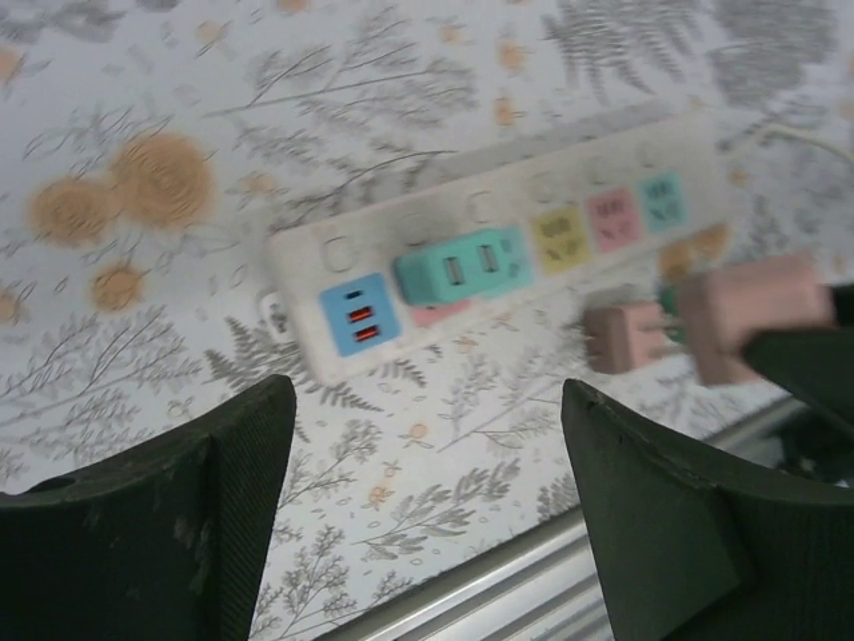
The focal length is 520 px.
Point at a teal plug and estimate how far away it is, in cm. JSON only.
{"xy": [455, 270], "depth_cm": 22.8}
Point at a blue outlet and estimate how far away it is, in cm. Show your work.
Pixel: (356, 306)
Opposite edges: (349, 281), (372, 347)
Apparent size = sqrt((372 - 349)^2 + (347 - 281)^2) = 70 px
Physical size: about 3.4 cm
Depth = focal length * physical size / apparent size = 520 * 3.4 / 70 = 25.3 cm
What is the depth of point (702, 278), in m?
0.190
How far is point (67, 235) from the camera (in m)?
0.239
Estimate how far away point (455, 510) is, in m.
0.316
